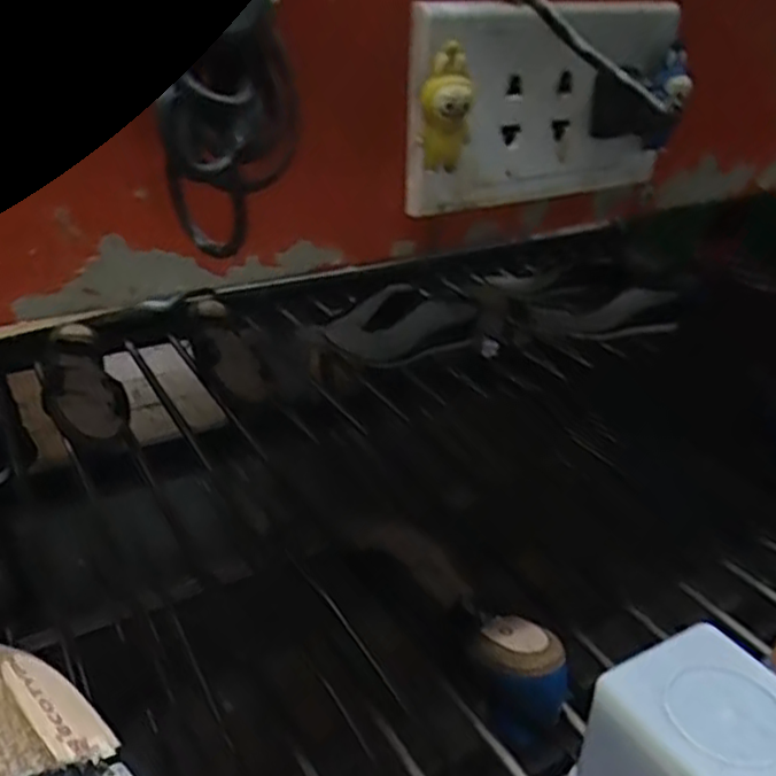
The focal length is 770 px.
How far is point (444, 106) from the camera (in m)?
0.247
